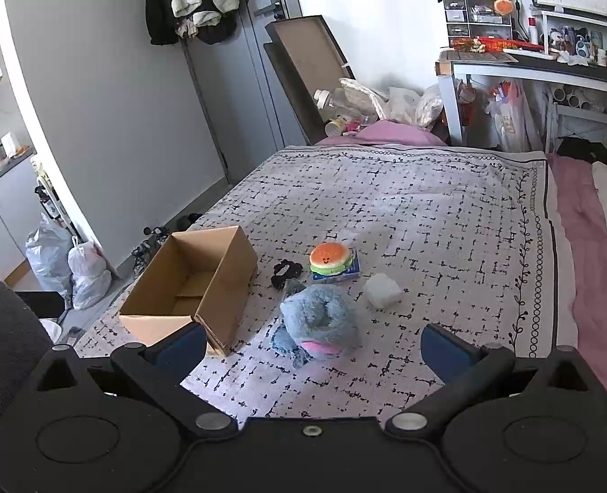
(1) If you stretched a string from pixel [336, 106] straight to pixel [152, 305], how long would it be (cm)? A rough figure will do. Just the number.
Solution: 89
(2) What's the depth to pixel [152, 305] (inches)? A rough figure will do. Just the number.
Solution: 20
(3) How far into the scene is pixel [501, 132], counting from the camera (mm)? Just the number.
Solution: 944
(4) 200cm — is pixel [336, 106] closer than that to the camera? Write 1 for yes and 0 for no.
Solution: 1
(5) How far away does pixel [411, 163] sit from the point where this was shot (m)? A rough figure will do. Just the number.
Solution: 0.75
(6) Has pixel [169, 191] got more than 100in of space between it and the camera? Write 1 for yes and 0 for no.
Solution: 0
